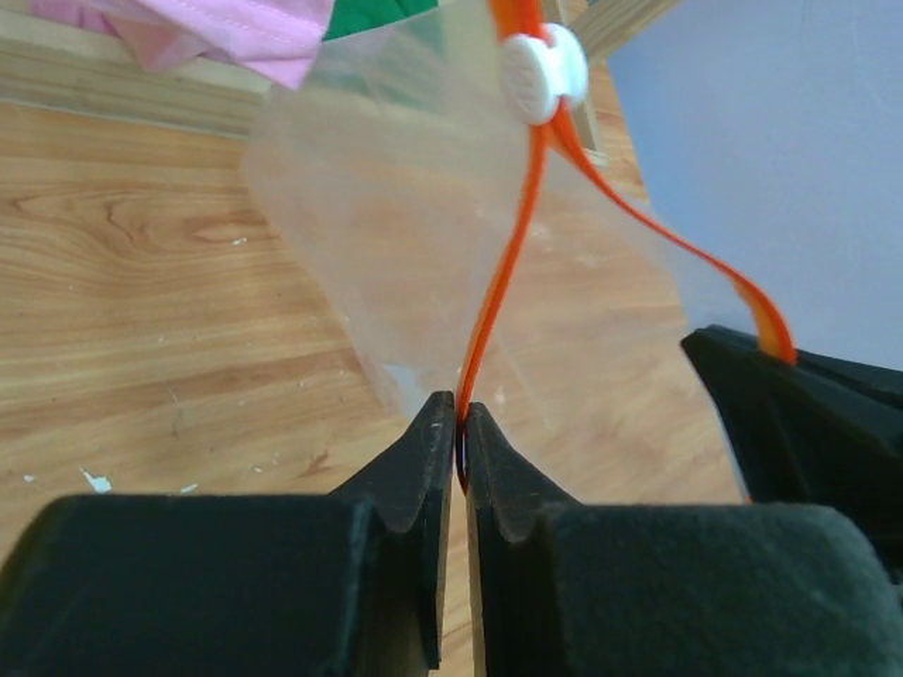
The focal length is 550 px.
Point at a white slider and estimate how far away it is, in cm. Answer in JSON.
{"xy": [541, 74], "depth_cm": 10.1}
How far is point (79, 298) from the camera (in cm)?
28.5
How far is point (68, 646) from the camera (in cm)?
2.9
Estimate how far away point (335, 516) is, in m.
0.039
